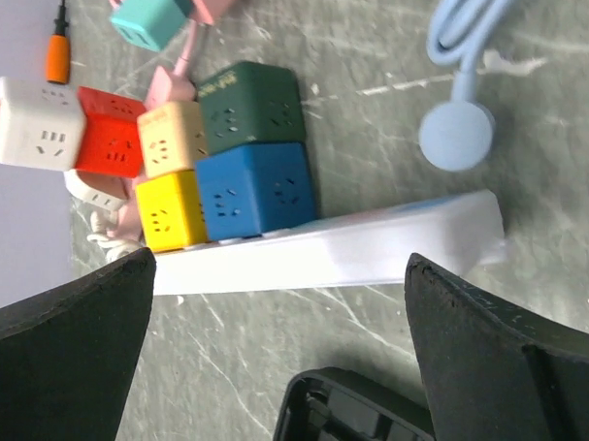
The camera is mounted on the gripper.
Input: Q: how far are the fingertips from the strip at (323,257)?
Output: 6.2 cm.
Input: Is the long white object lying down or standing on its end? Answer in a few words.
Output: lying down
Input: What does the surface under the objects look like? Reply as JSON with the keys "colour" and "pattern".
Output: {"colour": "grey", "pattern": "marbled, with pale veins"}
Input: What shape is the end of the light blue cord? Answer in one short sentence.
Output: It is round, like a disc.
